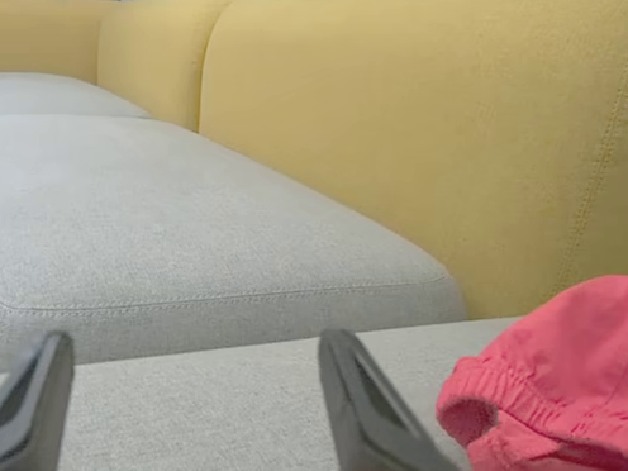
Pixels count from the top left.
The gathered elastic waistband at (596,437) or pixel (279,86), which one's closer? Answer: The closer one is the gathered elastic waistband at (596,437).
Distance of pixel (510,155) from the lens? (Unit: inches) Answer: 30.8 inches or so.
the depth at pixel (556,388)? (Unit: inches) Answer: The depth is 10.0 inches.
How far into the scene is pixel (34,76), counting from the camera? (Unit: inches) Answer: Estimated at 89.8 inches.
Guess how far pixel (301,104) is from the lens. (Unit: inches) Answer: About 46.3 inches.
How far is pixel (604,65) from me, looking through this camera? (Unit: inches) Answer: Pixel (604,65) sits about 27.9 inches away.
